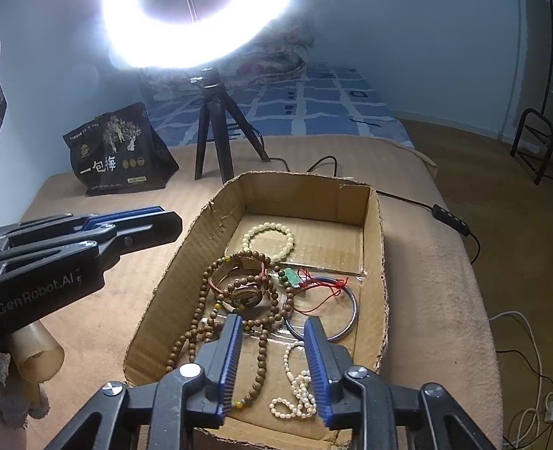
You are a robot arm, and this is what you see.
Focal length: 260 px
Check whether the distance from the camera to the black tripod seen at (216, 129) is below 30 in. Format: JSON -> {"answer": true}
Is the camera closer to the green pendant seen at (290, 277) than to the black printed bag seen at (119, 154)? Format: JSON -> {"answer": true}
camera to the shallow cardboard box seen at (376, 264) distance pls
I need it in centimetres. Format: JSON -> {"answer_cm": 21.0}
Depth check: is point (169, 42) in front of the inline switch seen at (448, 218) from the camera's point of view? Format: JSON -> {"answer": true}
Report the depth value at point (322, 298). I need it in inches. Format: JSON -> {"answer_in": 9.6}
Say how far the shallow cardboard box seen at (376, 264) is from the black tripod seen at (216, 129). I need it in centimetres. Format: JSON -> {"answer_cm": 27.1}
